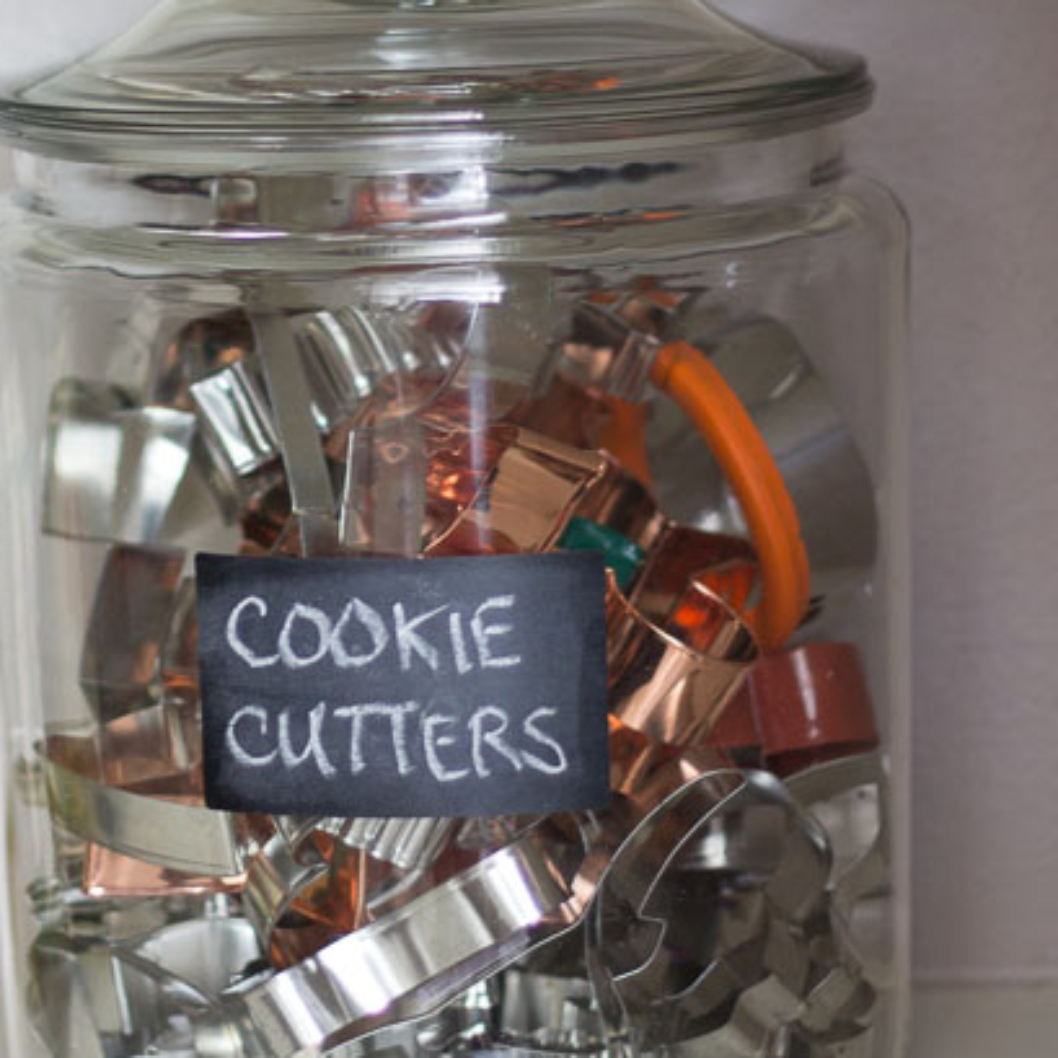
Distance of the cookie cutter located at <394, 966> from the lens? approximately 1.006 m
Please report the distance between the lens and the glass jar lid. approximately 1.021 m
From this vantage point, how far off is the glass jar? approximately 0.996 m
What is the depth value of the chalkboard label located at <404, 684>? approximately 0.997 m
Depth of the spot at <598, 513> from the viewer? approximately 1.044 m
